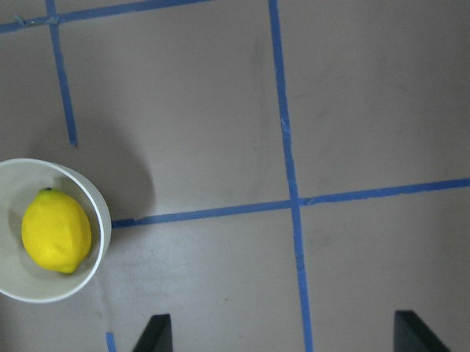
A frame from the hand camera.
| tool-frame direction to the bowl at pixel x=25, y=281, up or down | Down |
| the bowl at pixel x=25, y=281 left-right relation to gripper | Left |
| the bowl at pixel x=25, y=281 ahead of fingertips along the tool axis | 23.5 centimetres |
